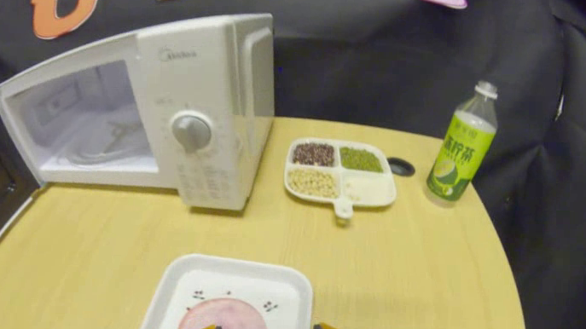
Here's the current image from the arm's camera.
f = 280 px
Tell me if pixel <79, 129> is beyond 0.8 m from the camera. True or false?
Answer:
false
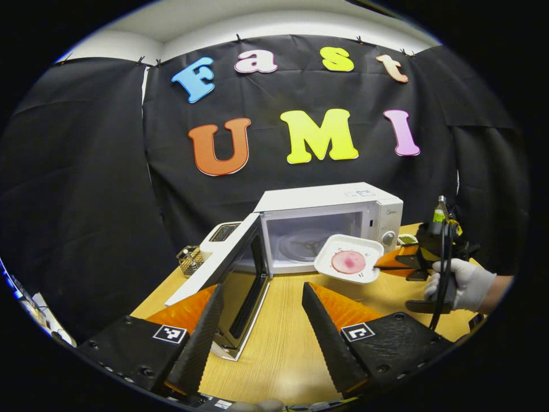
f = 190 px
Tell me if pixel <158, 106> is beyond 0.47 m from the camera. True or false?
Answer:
true
